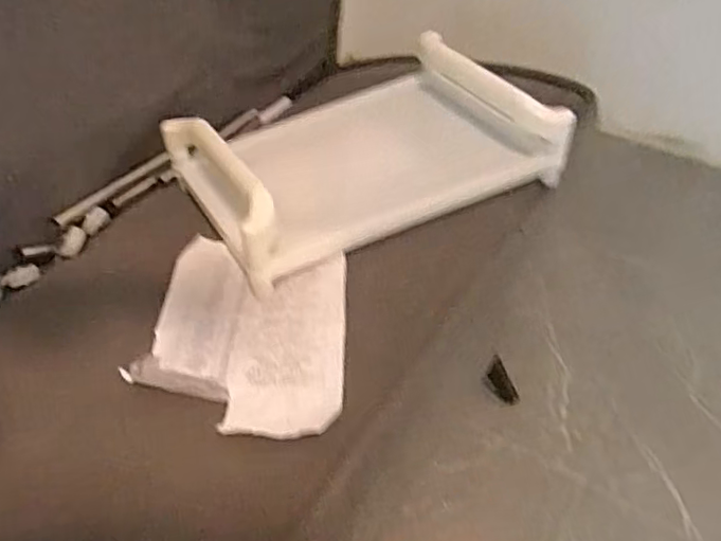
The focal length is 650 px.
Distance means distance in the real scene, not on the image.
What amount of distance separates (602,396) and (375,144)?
1.733 ft

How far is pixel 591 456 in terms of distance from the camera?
0.973m

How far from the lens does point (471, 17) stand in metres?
1.708

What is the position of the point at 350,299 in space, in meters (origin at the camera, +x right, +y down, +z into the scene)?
(-0.012, 0.033, 0.740)

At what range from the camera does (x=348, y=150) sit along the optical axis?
3.120 feet

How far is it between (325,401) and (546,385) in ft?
1.757

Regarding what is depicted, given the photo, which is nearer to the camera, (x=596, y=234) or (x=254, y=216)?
(x=254, y=216)

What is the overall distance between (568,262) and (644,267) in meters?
0.160

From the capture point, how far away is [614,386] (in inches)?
41.75

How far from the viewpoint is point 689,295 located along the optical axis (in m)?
1.228

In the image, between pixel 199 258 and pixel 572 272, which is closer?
pixel 199 258

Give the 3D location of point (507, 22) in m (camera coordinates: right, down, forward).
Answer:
(0.367, -0.626, 1.682)

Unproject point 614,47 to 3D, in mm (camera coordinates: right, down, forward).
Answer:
(590, -523, 1583)

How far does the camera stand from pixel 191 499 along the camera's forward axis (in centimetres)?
57.4

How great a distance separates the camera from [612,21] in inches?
61.16

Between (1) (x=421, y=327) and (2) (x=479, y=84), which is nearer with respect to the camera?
(1) (x=421, y=327)

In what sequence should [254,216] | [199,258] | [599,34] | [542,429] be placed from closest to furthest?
[254,216], [199,258], [542,429], [599,34]

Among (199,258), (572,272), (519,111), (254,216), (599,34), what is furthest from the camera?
(599,34)

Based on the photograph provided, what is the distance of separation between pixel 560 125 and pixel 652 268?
1.820ft

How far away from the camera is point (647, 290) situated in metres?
1.211

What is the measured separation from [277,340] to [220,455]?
0.142 meters

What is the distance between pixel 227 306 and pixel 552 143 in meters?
0.445

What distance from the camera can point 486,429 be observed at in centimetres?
99.4
